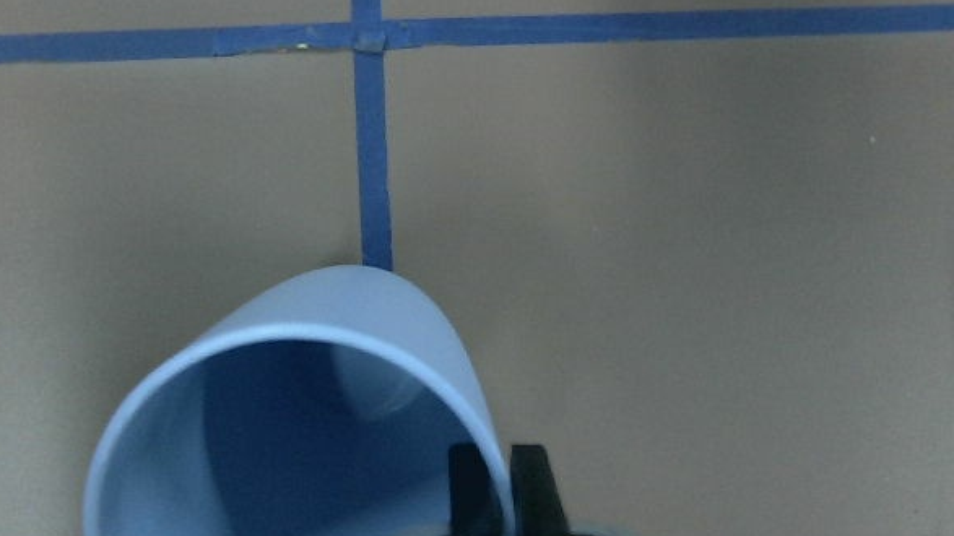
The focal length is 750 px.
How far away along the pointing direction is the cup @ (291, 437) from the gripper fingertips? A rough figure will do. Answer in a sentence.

To be level with the cup @ (291, 437), the gripper must still advance 55 millimetres.

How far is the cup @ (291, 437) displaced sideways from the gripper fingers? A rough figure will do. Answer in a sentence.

To line the gripper up with the cup @ (291, 437), it needs to move 55 millimetres left.

